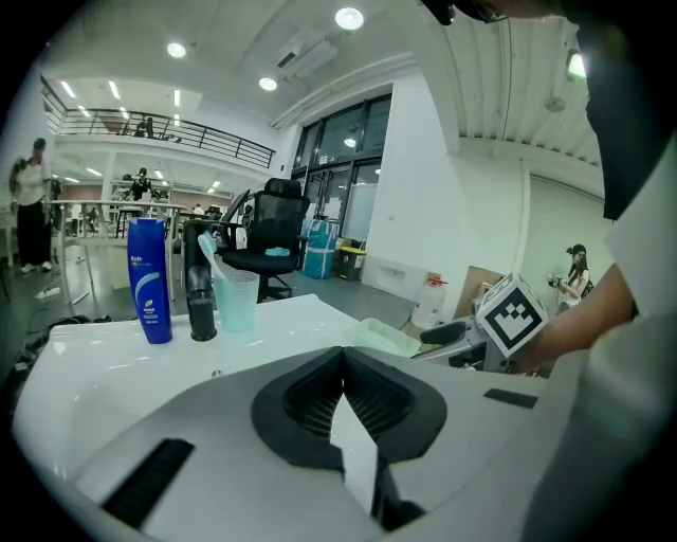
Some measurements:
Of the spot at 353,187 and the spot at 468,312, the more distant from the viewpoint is the spot at 353,187.
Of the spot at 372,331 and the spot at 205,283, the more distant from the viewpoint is the spot at 372,331.
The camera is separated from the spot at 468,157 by 1.7 m.
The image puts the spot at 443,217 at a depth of 2.0 m.
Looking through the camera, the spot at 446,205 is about 2.0 m away.
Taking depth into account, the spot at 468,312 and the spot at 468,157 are 2.3 m apart.
